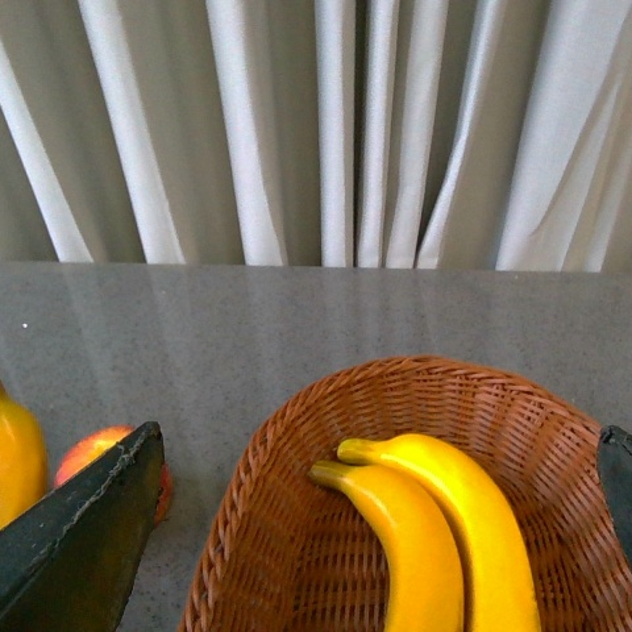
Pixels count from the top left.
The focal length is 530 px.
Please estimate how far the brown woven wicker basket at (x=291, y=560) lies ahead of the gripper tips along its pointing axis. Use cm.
12.1
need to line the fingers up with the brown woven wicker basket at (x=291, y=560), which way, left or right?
left
